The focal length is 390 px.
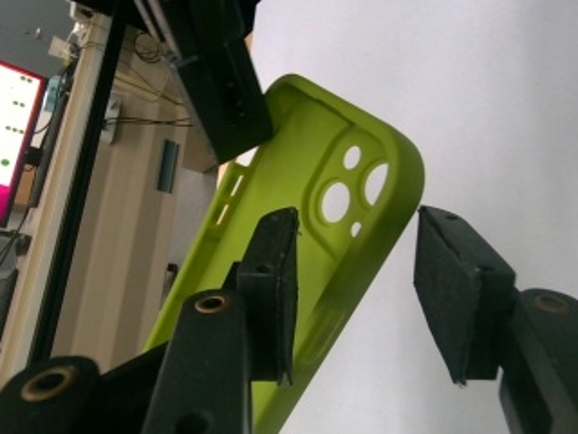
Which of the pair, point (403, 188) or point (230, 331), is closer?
point (230, 331)

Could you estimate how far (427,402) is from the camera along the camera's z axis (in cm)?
23.4

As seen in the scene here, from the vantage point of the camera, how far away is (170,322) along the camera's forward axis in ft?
0.58

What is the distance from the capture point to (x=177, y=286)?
0.17 metres

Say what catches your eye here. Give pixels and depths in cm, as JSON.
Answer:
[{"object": "case", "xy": [313, 208], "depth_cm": 13.0}]

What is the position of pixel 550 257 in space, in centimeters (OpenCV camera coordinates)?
(13.8, 2.2, 19.7)

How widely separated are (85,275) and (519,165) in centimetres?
139.0

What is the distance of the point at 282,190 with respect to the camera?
0.14 meters

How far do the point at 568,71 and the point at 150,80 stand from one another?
162.6 centimetres

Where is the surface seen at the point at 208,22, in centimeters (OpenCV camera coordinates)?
(-2.3, -5.5, 11.2)

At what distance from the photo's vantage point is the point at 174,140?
1.63 meters

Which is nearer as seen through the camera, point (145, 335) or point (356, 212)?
point (356, 212)

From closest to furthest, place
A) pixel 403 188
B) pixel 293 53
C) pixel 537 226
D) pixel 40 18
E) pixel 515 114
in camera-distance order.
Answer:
pixel 403 188 → pixel 537 226 → pixel 515 114 → pixel 293 53 → pixel 40 18

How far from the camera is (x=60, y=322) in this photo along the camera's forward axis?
4.144 ft

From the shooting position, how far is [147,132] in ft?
5.09

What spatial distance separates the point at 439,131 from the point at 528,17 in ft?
0.28

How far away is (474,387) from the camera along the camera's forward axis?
8.41 inches

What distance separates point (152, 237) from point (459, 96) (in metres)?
1.41
